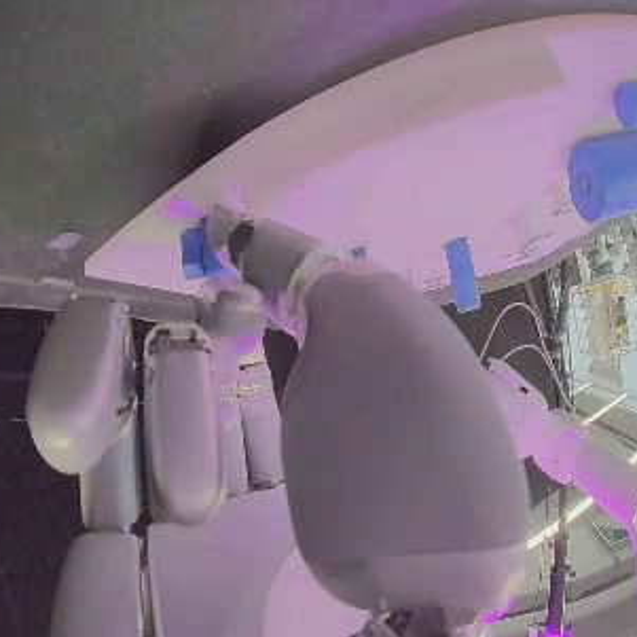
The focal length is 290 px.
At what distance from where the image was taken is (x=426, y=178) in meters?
0.10

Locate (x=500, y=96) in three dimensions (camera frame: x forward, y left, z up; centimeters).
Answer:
(6.6, -5.5, 5.3)

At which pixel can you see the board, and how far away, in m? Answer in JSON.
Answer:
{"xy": [432, 161], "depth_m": 0.091}

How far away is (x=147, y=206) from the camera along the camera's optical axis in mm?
110

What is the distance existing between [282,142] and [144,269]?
0.12m

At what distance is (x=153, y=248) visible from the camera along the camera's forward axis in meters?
0.13

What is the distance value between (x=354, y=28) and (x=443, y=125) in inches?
1.36

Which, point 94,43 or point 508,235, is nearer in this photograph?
point 94,43

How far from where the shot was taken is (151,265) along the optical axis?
0.15 metres

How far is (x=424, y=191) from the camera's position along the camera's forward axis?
10.9 cm

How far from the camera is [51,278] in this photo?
5.29 inches

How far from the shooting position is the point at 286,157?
0.09 meters

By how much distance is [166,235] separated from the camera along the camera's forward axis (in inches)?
4.98

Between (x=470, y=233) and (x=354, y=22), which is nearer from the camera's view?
(x=354, y=22)

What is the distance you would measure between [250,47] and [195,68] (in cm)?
1.6

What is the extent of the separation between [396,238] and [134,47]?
13.6 cm

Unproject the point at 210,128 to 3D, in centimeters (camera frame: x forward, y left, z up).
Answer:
(8.5, 3.6, 5.2)

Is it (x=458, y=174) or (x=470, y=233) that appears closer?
(x=458, y=174)
